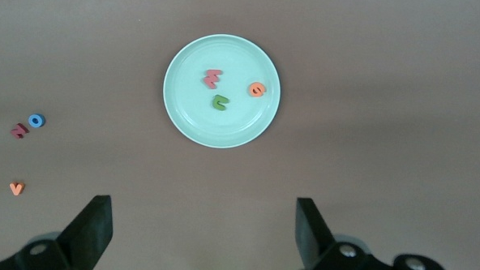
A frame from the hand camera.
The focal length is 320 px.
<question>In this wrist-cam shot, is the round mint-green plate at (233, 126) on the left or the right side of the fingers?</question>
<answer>right</answer>
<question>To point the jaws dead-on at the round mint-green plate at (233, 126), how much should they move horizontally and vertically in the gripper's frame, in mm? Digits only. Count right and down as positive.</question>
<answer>(26, 52)</answer>
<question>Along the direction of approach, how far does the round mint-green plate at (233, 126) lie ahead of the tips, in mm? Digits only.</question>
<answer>403</answer>
